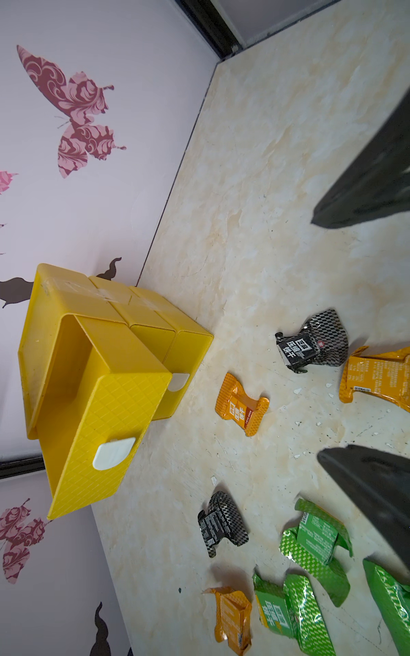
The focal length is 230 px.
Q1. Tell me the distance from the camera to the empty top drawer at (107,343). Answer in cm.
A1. 22.6

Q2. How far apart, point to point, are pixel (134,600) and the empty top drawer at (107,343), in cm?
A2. 59.5

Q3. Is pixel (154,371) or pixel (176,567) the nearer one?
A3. pixel (154,371)

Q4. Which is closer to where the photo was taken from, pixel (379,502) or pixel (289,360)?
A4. pixel (379,502)

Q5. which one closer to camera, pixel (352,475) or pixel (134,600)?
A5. pixel (352,475)

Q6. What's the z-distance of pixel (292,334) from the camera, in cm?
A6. 30.5

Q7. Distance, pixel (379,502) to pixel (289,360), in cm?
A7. 22.4

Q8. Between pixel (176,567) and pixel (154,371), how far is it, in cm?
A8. 41.9

